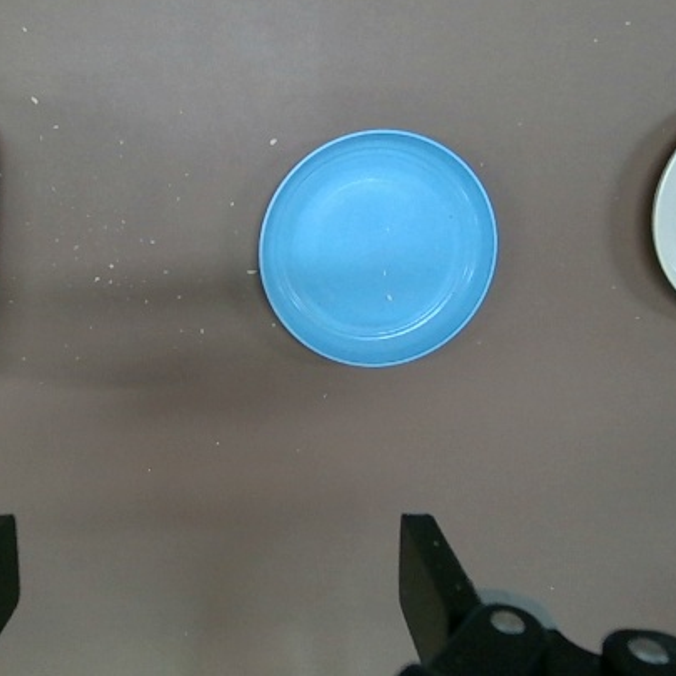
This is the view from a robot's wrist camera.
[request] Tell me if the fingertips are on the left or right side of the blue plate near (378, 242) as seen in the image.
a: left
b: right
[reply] a
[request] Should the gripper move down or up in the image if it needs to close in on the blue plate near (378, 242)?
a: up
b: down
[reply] a
